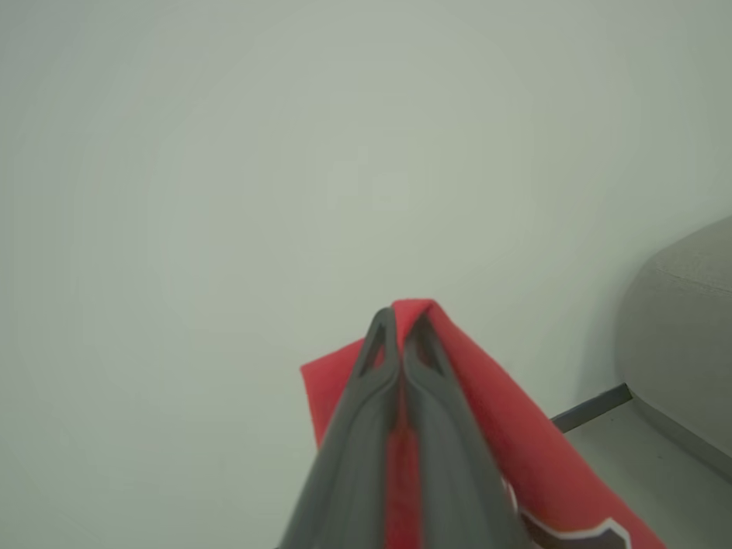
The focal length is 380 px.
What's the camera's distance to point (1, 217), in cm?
Somewhere near 43.3 centimeters.
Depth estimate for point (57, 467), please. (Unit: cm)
Point (57, 467) sits about 52.2 centimeters away.
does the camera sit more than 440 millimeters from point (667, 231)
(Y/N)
Y
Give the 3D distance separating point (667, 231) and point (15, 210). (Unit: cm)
About 91.1 centimeters, straight-line.
